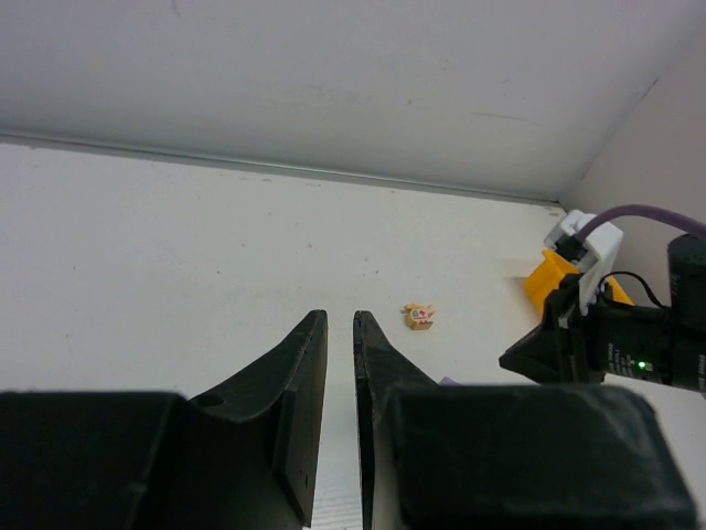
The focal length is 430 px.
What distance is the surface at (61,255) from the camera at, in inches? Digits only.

19.4

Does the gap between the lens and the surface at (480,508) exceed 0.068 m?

No

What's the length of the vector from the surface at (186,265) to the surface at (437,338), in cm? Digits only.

33.9

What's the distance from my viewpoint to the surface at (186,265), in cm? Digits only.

53.9

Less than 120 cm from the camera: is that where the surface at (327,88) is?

Yes

